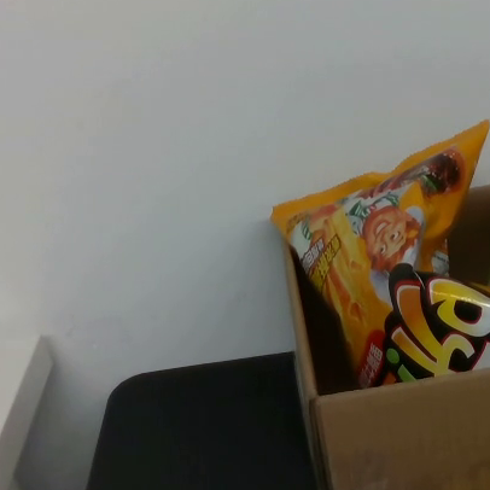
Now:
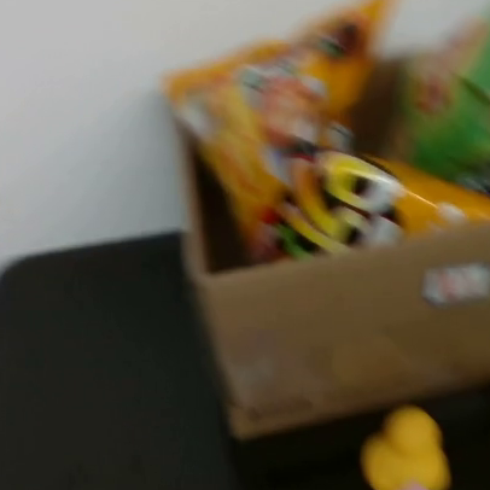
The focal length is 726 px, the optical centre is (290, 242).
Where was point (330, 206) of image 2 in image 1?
[436, 331]
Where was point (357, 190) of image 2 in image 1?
[462, 315]
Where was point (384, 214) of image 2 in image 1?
[489, 339]
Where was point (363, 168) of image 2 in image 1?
[468, 294]
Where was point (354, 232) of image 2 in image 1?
[460, 356]
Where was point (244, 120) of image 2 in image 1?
[351, 248]
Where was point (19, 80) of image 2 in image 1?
[148, 214]
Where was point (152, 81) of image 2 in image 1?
[264, 213]
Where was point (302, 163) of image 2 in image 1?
[407, 289]
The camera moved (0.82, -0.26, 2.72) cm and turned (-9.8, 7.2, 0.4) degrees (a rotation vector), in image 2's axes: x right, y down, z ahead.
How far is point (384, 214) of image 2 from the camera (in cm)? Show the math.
Same point in image 1: (489, 339)
Lens distortion: small
Without the rotation = (489, 339) rotated by (9.8, -7.2, -0.4) degrees = (393, 212)
Disparity in x = 393 - 384 = 9 px, too small to triangulate
Depth ≈ 42.4 cm
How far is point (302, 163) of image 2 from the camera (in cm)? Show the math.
Same point in image 1: (407, 289)
Lens distortion: small
Without the rotation = (407, 289) rotated by (9.8, -7.2, -0.4) degrees = (315, 164)
Disparity in x = 315 - 302 = 13 px
Pixels from centre = 315 - 290 = 25 px
Depth = (focal length × move right - pixels from centre × move ahead) / disparity = (726 × 0.82 - 25 × 2.72) / 13 = (595.32 - 68) / 13 = 527.32 / 13 = 40.6 cm
